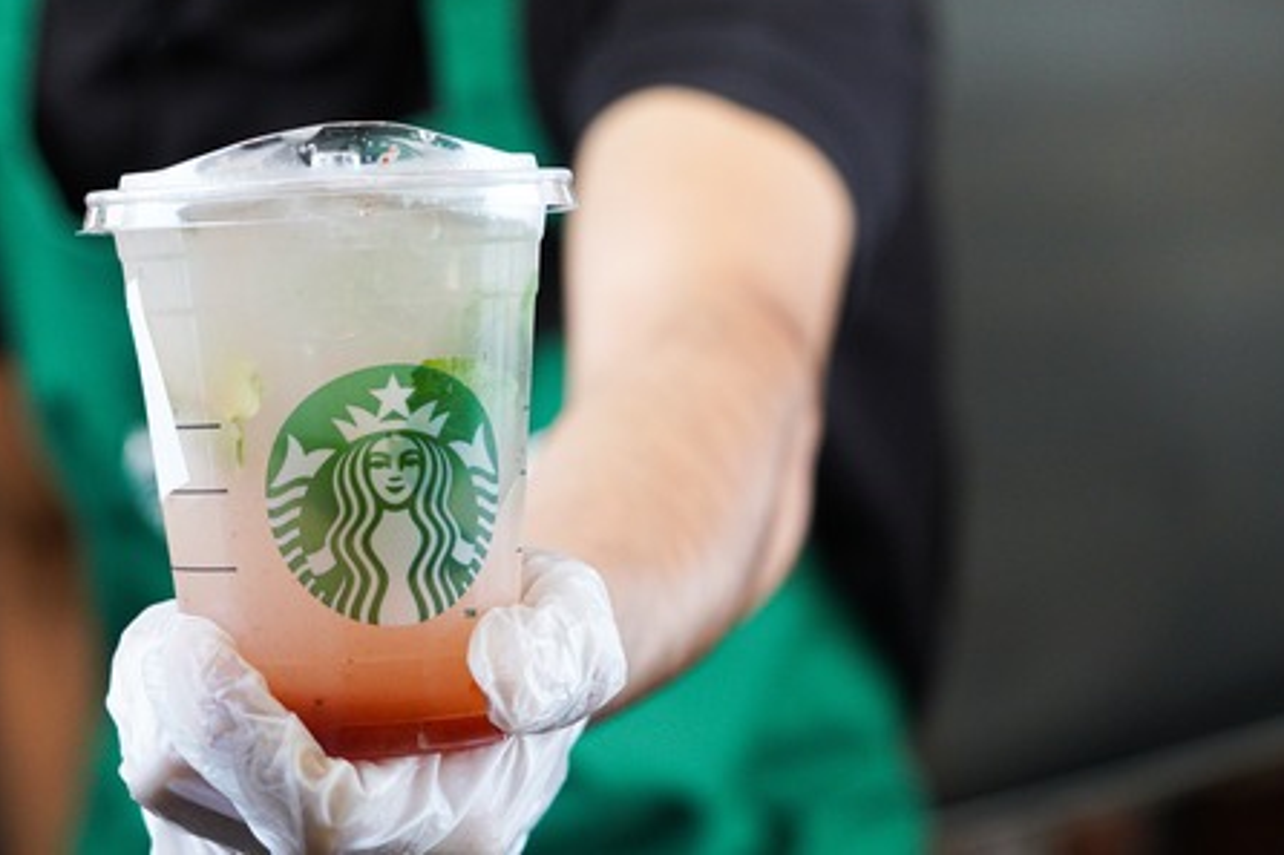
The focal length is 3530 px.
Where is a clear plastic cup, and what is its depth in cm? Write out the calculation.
Pixel: (344, 407)
Endpoints: (315, 130), (378, 752)
Size in the image = √((378 − 315)² + (752 − 130)²) = 625 px
Physical size ≈ 12.8 cm
Distance from the camera = focal length × physical size ÷ size in the image = 3530 × 12.8 ÷ 625 = 72.3 cm
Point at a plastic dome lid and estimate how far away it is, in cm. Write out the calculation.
Pixel: (326, 179)
Endpoints: (84, 197), (562, 168)
Size in the image = √((562 − 84)² + (197 − 168)²) = 479 px
Physical size ≈ 10.0 cm
Distance from the camera = focal length × physical size ÷ size in the image = 3530 × 10.0 ÷ 479 = 73.7 cm
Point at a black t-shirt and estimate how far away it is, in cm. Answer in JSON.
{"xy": [332, 27], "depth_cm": 145.3}
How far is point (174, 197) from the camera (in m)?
0.728
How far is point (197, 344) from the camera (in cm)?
73.1
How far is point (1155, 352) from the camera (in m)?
1.754
